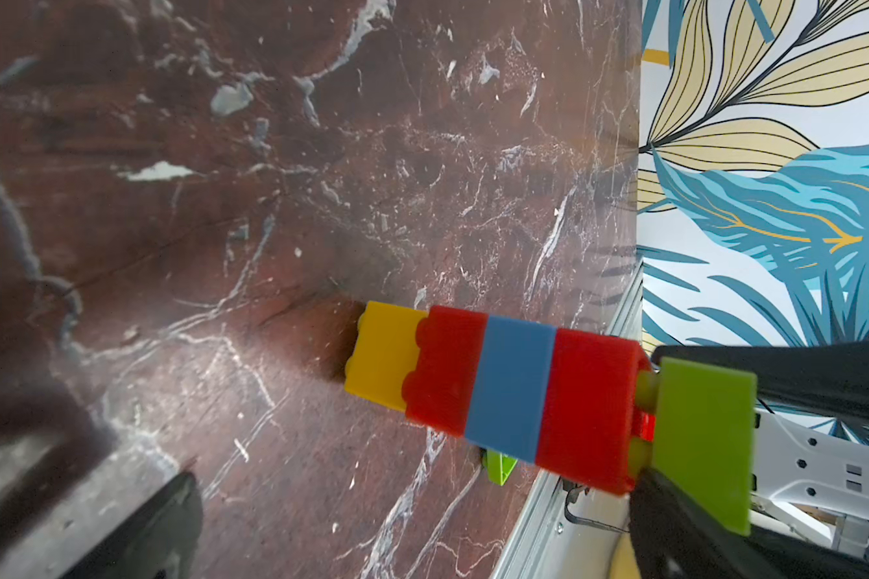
Input: Which of the blue brick seen at <514, 365> or the marble sits with a smaller gap to the image's lower border?
Output: the blue brick
Input: If the photo were rotated 180 degrees, would the blue brick seen at <514, 365> be to the right or left of the small yellow plastic brick seen at <380, 365>?
Output: left
Input: Is it wrong to say that the oblong red plastic brick seen at <436, 389> sits right of the marble from the camera's point of view?
Output: no
Input: Counting sideways only, which of the marble or the blue brick seen at <514, 365> sits farther from the right side of the frame?
Output: the marble
